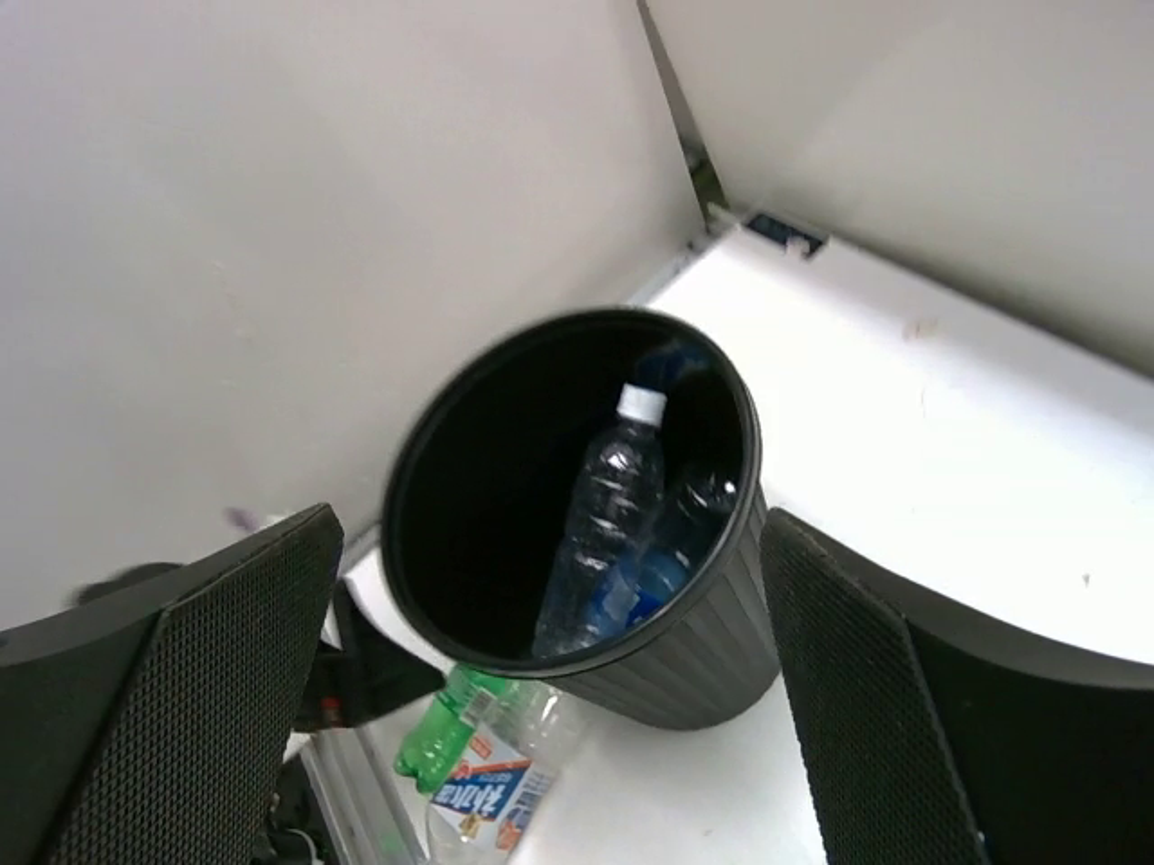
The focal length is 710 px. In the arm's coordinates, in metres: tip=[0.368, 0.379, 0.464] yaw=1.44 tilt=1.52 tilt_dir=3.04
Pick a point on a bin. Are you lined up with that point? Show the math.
Bin: pixel (487, 467)
Going straight down, the gripper lands at: (835, 818)
Gap right in the picture ≈ -0.175 m
Gap up in the picture ≈ 0.209 m
Picture right, in the arm's axes = (cos(yaw), sin(yaw)) = (cos(1.44), sin(1.44)) = (0.130, 0.991)
Picture up, in the arm's axes = (-sin(yaw), cos(yaw)) = (-0.991, 0.130)
Move = gap right × picture right + gap up × picture up = -0.175 × (0.130, 0.991) + 0.209 × (-0.991, 0.130) = (-0.230, -0.146) m
Goal = tip + move = (0.368, 0.379) + (-0.230, -0.146) = (0.138, 0.233) m
Distance to move = √((-0.230)² + (-0.146)²) = 0.272 m
Lined up (within 0.02 m)? 0.272 ≥ 0.02, so no
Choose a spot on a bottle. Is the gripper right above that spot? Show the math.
Bottle: pixel (619, 485)
Going straight down, the gripper lands at: (835, 818)
Gap right in the picture ≈ -0.082 m
Gap up in the picture ≈ 0.183 m
Picture right, in the arm's axes = (cos(yaw), sin(yaw)) = (cos(1.44), sin(1.44)) = (0.130, 0.991)
Picture up, in the arm's axes = (-sin(yaw), cos(yaw)) = (-0.991, 0.130)
Move = gap right × picture right + gap up × picture up = -0.082 × (0.130, 0.991) + 0.183 × (-0.991, 0.130) = (-0.192, -0.057) m
Goal = tip + move = (0.368, 0.379) + (-0.192, -0.057) = (0.176, 0.322) m
Distance to move = √((-0.192)² + (-0.057)²) = 0.200 m
Lined up (within 0.02 m)? 0.200 ≥ 0.02, so no
